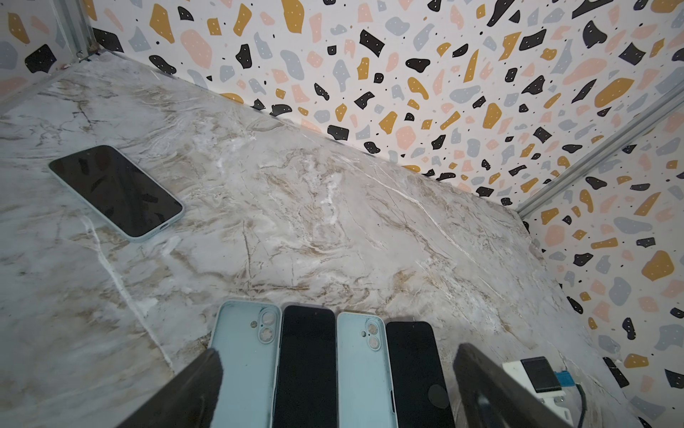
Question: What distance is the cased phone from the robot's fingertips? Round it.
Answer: About 37 centimeters.

